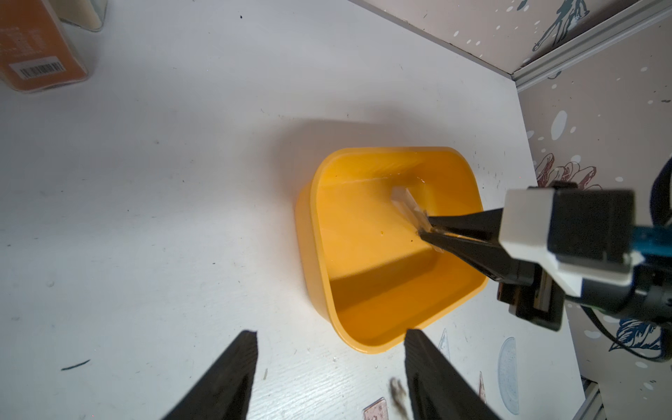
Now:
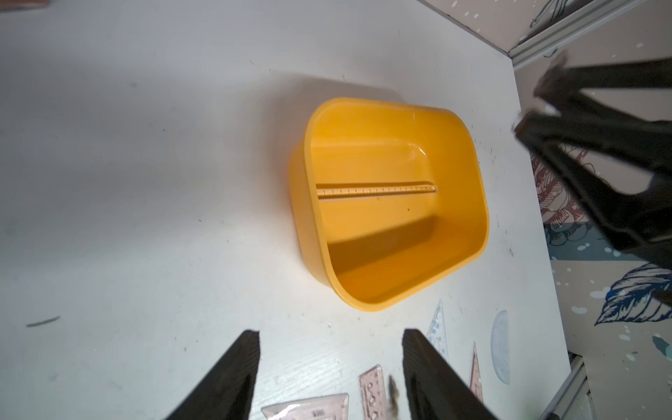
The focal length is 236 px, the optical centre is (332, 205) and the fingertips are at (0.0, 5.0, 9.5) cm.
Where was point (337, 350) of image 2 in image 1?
[342, 384]
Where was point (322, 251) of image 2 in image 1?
[325, 288]
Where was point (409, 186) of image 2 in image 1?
[412, 217]
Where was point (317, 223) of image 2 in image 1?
[320, 261]
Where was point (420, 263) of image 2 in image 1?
[423, 297]
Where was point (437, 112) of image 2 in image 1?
[439, 151]
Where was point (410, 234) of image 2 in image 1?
[414, 263]
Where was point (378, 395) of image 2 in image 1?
out of view
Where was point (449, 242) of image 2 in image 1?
[455, 272]
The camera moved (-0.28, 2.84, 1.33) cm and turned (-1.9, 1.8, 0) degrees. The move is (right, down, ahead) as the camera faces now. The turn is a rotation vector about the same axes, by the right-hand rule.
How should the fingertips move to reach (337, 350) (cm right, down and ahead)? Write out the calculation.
Same point in image 1: (342, 384)
Lens distortion: small, but non-square pixels can throw off triangulation
Estimated depth ≈ 23.4 cm
Right of the camera ≈ 0.5 cm
Down from the camera ≈ 13.5 cm
Offset = (right, down, depth) - fingertips = (0.5, 13.5, 23.4) - (0.0, 5.0, 9.5) = (0.5, 8.5, 13.9) cm
Between the fingers? no
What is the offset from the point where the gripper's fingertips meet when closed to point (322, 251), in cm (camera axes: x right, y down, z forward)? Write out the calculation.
Same point in image 1: (325, 288)
Lens distortion: small, but non-square pixels can throw off triangulation
Estimated depth ≈ 16.6 cm
Right of the camera ≈ -0.7 cm
Down from the camera ≈ 3.0 cm
Offset = (right, down, depth) - fingertips = (-0.7, 3.0, 16.6) - (0.0, 5.0, 9.5) = (-0.7, -2.0, 7.1) cm
Between the fingers? no
